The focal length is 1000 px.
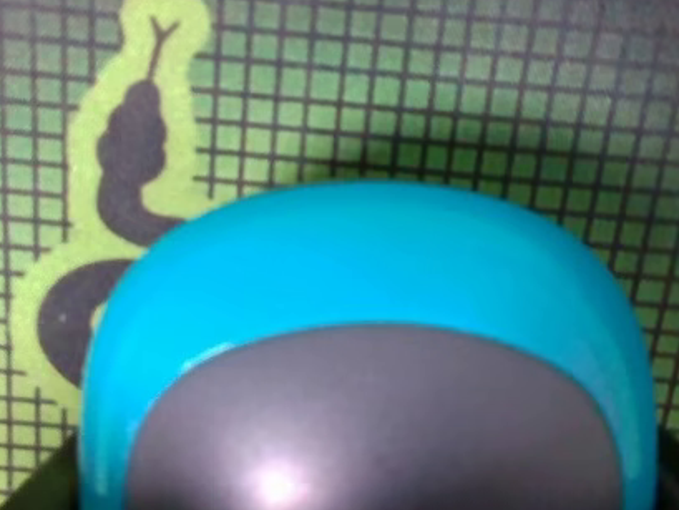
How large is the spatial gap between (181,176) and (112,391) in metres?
0.035

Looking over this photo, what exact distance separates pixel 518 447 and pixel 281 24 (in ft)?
0.185

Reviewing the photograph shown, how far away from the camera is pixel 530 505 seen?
0.088 m

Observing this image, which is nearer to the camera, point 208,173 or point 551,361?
point 551,361

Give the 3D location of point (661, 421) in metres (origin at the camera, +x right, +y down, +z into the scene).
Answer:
(0.042, 0.022, 0.135)

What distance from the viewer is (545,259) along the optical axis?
9.5 centimetres

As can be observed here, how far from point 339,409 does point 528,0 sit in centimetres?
5.6

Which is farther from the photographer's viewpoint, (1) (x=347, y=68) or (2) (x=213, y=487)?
(1) (x=347, y=68)

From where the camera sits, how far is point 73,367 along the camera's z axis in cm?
13.1

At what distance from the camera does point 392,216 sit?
0.310 feet

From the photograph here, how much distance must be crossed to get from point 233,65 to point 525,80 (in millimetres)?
34

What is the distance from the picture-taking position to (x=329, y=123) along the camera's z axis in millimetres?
120

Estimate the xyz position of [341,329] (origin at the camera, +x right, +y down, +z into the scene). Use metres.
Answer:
(0.000, 0.006, 0.087)

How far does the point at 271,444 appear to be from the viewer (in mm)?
86

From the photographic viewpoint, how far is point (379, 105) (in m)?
0.120

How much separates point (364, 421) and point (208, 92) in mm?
50

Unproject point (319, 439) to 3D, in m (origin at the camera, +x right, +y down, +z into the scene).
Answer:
(-0.002, 0.016, 0.086)

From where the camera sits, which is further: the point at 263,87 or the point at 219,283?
the point at 263,87

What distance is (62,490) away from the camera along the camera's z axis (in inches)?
4.27

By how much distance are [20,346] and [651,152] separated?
0.272ft

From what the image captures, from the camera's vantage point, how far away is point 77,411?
0.438ft
